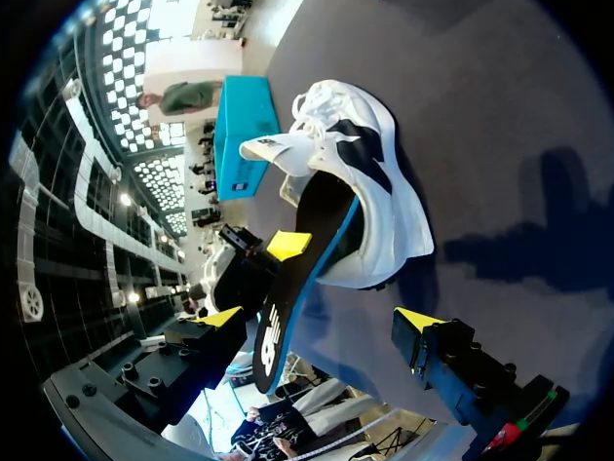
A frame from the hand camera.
[request] Distance from camera: which is greater, the spot at <267, 377> or the spot at <255, 87>?
A: the spot at <255, 87>
B: the spot at <267, 377>
[reply] A
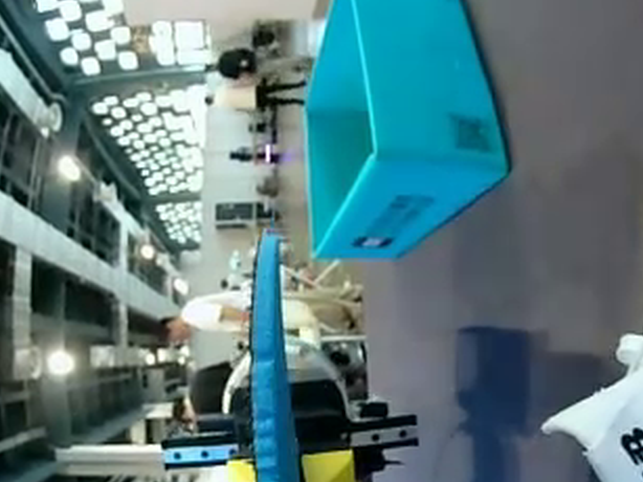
[request] Distance from camera: which is greater, the spot at <306, 443> or the spot at <577, 45>?
A: the spot at <577, 45>
B: the spot at <306, 443>
[reply] A
